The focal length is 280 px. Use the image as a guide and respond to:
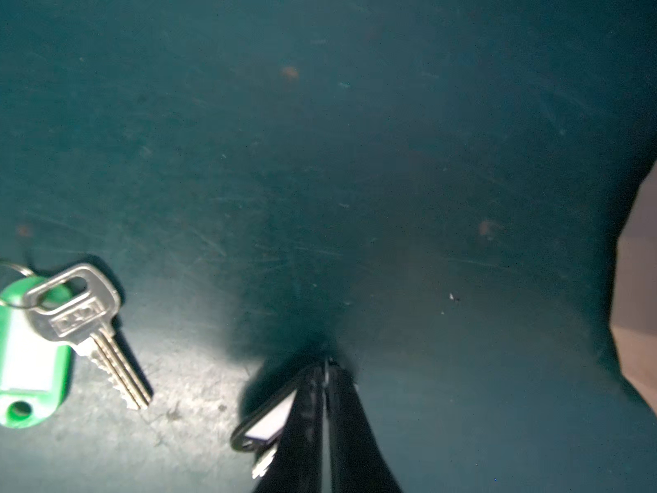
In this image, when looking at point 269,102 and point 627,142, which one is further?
point 627,142

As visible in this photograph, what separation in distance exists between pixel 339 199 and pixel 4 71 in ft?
0.372

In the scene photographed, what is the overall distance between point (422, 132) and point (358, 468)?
0.337 feet

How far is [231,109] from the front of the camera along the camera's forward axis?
9.4 centimetres

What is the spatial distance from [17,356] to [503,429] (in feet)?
0.642

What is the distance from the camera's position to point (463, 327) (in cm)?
12.4

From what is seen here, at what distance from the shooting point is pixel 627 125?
127mm

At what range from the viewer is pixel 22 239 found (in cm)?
8.6

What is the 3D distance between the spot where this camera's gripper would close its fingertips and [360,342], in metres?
0.025

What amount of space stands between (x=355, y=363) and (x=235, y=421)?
0.052m

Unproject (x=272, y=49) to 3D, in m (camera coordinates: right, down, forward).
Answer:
(-0.020, -0.065, 0.094)

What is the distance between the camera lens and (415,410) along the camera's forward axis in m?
0.125

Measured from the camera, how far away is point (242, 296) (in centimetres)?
10.3

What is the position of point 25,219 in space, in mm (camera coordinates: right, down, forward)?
(-100, -8, 85)

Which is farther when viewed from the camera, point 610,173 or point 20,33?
point 610,173

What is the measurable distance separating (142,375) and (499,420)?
0.506ft

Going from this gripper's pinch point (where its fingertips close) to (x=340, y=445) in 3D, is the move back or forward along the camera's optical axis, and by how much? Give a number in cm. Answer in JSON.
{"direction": "back", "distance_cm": 2.9}

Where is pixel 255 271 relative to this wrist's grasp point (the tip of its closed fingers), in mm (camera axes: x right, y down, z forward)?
(-28, -39, 6)

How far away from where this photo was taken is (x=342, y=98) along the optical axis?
10.1 cm

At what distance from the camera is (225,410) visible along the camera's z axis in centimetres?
10.7

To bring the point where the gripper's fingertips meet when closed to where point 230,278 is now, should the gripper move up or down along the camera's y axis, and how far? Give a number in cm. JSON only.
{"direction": "up", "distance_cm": 3.7}

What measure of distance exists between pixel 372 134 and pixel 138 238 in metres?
0.091

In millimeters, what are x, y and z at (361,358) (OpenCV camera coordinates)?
(14, 43, 116)

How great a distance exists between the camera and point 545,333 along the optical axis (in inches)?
5.24

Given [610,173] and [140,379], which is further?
[610,173]
